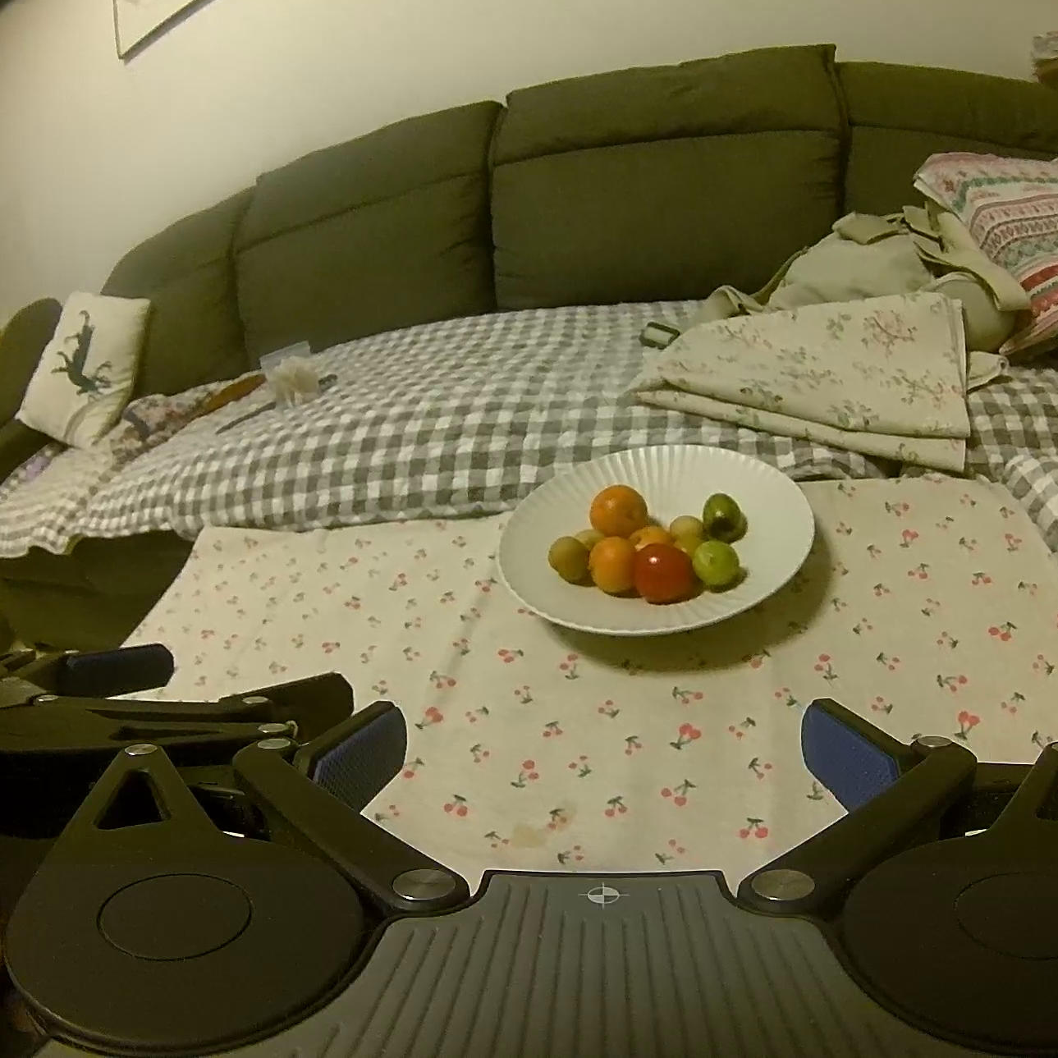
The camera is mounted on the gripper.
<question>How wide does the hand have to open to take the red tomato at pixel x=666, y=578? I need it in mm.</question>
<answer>37</answer>
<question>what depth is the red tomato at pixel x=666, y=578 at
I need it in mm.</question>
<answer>372</answer>
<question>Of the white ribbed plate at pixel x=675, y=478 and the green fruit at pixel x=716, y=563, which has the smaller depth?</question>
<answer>green fruit</answer>
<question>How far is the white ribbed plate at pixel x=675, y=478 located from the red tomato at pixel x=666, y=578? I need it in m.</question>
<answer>0.130</answer>
